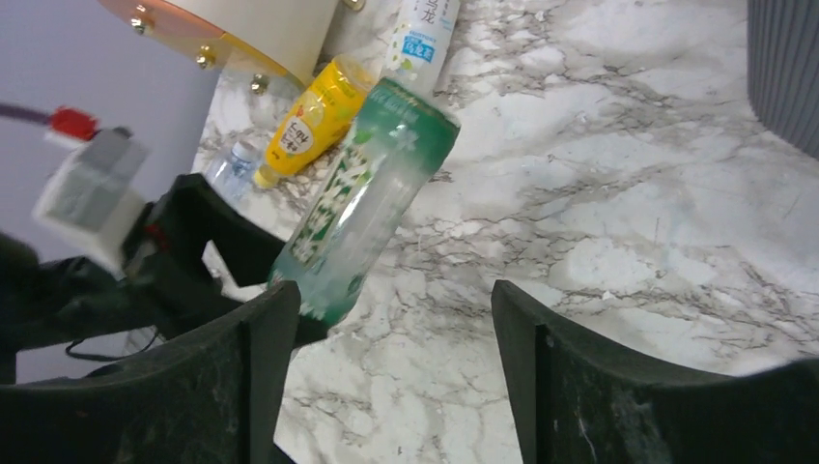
Input: which way should the gripper go, right or left, to line up with the yellow bottle located at (314, 128)? Answer in JSON.
Output: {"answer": "left"}
Input: Compared with the blue label located at (416, 48), is the gripper farther left? Answer in JSON.
Output: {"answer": true}
Input: To get the blue label located at (416, 48) to the yellow bottle located at (314, 128), which way does it have to go in the frame: down or up? Answer in JSON.
Output: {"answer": "down"}
